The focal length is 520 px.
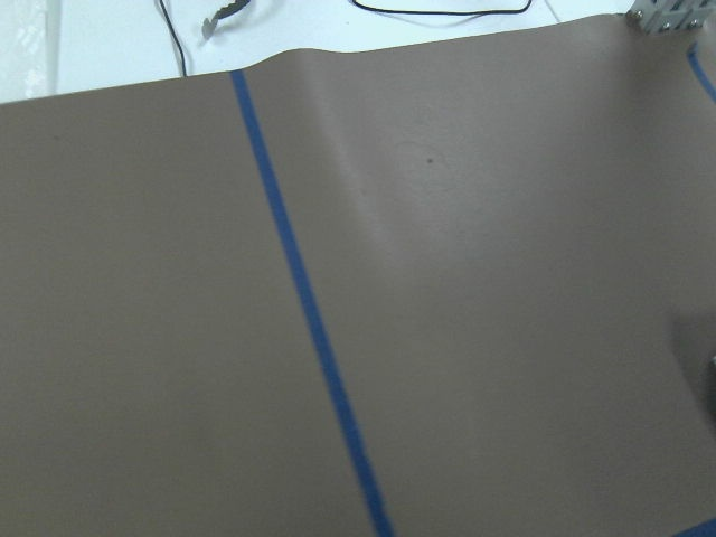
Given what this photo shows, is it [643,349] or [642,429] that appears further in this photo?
[643,349]

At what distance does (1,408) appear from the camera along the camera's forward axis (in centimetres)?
28.5

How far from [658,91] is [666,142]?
0.06 metres

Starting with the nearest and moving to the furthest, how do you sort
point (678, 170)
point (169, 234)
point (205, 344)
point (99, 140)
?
point (205, 344) → point (169, 234) → point (99, 140) → point (678, 170)

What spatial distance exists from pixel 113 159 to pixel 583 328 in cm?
33.7

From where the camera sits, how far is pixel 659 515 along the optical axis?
298 mm

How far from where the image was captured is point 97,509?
27.0 centimetres

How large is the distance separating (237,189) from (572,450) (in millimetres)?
271

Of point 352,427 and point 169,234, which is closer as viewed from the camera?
point 352,427

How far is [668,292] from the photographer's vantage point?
360 mm

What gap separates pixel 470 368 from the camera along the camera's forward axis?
1.061 ft

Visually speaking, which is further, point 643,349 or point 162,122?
point 162,122

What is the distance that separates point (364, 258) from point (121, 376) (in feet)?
0.54

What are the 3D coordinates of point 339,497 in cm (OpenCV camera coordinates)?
(-1.0, 12.4, 28.5)

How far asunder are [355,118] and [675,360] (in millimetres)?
279

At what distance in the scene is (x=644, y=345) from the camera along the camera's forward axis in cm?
34.2

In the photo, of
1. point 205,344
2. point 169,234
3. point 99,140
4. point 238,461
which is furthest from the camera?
point 99,140

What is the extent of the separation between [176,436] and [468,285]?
0.20 meters

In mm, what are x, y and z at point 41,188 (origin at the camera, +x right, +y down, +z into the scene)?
(-209, -55, 343)

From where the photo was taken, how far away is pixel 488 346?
1.085 ft

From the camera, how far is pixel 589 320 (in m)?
0.34

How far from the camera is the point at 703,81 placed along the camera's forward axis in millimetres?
455

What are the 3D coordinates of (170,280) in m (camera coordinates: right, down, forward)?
(-0.118, 0.005, 0.327)
